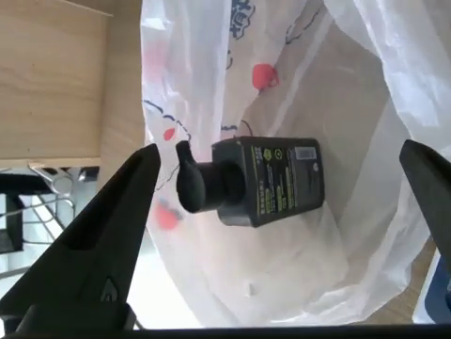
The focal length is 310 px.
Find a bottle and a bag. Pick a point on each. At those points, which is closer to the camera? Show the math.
Bottle: pixel (260, 182), depth ~ 21.1 cm
Bag: pixel (334, 71), depth ~ 26.2 cm
Depths: 21.1 < 26.2
Closer: bottle
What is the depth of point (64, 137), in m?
0.56
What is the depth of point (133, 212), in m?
0.10
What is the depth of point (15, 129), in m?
0.51
